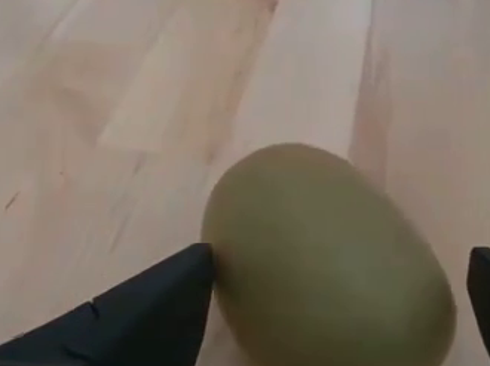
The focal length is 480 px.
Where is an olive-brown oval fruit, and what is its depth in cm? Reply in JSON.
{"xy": [331, 283], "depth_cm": 9.4}
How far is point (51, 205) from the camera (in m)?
0.159
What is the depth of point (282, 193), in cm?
10.8
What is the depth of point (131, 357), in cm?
6.7
